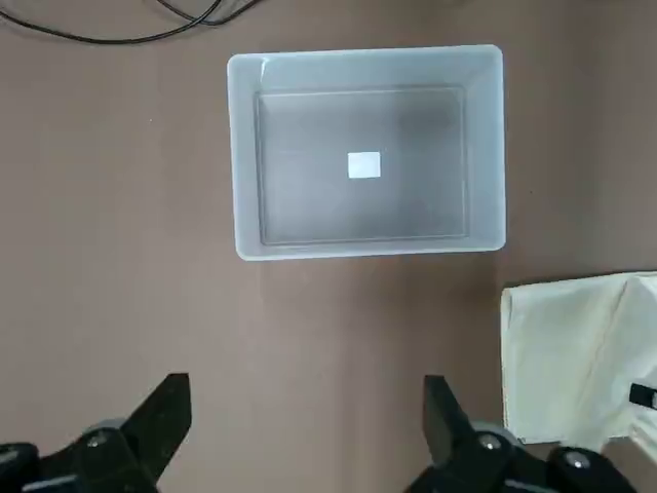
> Which way must you shift to be aligned with the small white label at column 363, row 163: left or right?
Right, judging by the image.
> Looking at this photo, what's the depth of the small white label at column 363, row 163, in cm?
Maybe 57 centimetres.
